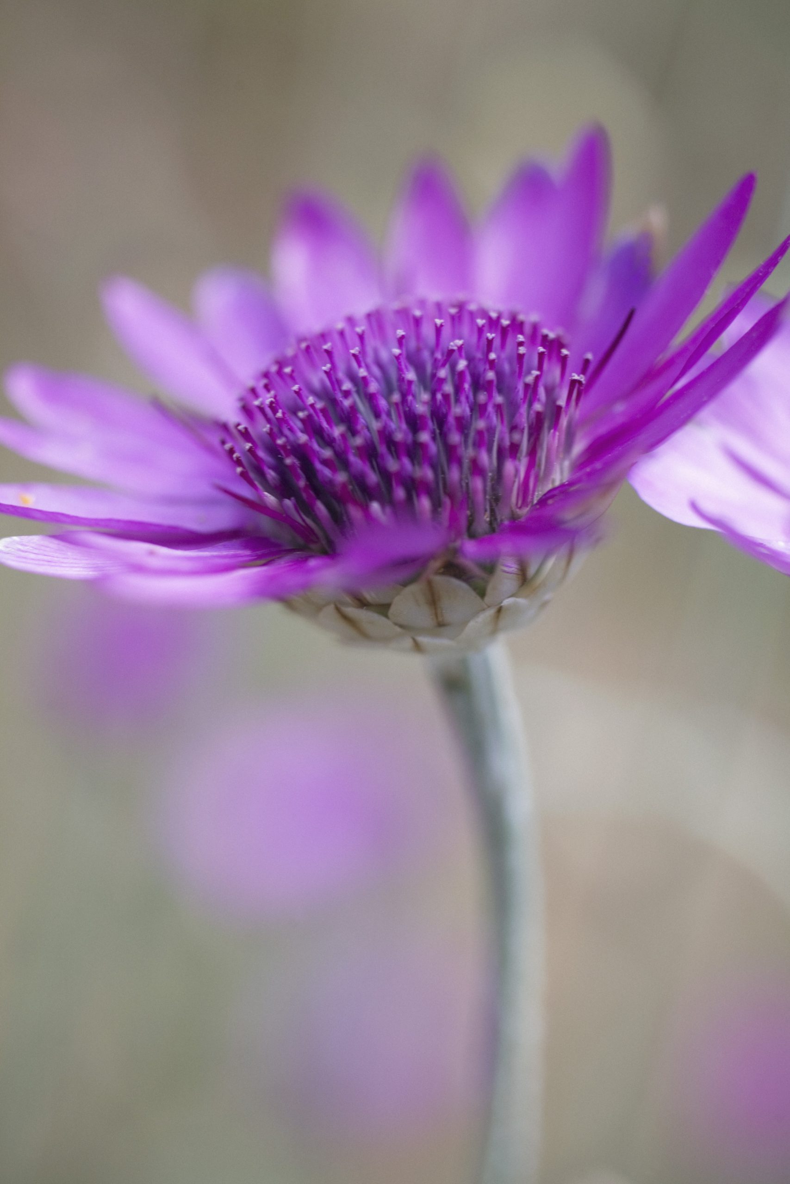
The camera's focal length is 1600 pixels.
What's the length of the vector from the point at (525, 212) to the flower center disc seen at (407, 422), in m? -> 0.022
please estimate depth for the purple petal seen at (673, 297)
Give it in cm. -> 8.2
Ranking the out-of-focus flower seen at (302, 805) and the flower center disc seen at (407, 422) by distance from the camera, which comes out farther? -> out-of-focus flower
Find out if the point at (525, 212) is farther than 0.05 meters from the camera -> yep
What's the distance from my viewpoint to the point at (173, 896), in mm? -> 162
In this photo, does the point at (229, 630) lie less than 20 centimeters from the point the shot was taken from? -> yep
